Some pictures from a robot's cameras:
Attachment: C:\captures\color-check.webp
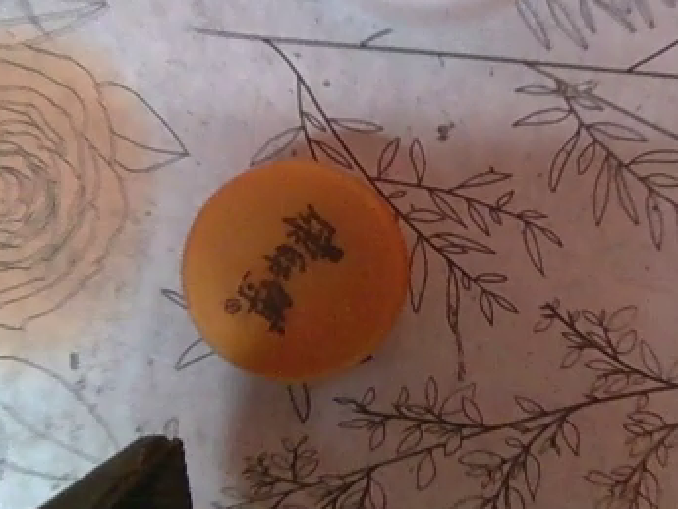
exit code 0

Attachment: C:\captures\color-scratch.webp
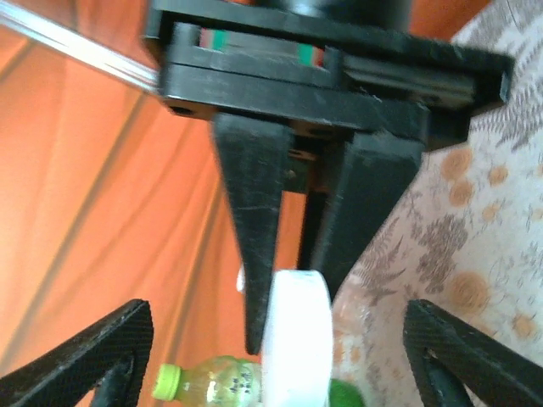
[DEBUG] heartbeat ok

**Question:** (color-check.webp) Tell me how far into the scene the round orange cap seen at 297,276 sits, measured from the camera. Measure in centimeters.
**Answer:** 10.0 centimeters.

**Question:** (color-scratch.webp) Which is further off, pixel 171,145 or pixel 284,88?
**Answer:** Pixel 171,145 is deeper.

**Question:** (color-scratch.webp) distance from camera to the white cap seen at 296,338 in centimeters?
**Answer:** I'd estimate 7.9 centimeters.

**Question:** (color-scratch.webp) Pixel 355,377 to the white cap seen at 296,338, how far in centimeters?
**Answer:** My estimate is 36.4 centimeters.

